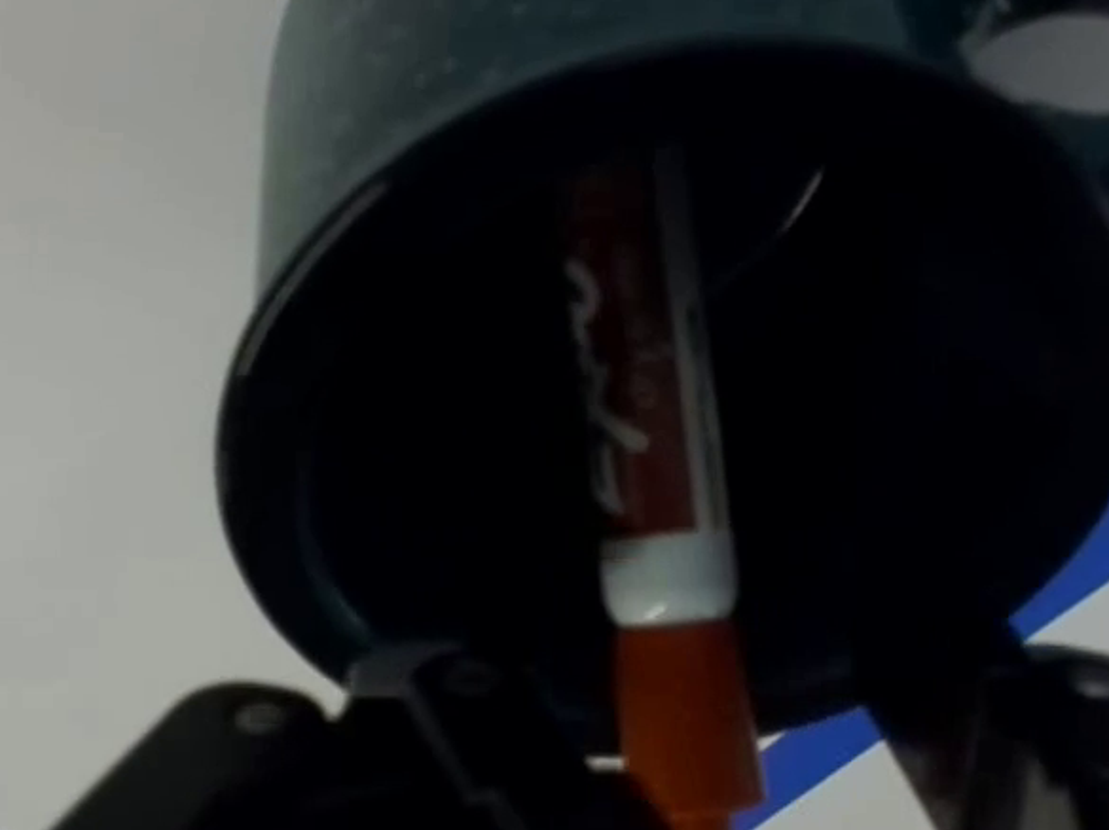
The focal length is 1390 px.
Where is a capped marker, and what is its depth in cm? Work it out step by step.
Location: (653, 395)
Edges: (604, 511), (726, 496)
Size in the image = √((726 - 604)² + (511 - 496)²) = 123 px
Physical size ≈ 1.5 cm
Depth = focal length · physical size / size in the image = 1390 · 1.5 / 123 = 17.0 cm
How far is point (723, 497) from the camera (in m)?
0.173
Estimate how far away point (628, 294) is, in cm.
17.3
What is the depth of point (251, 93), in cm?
21.7
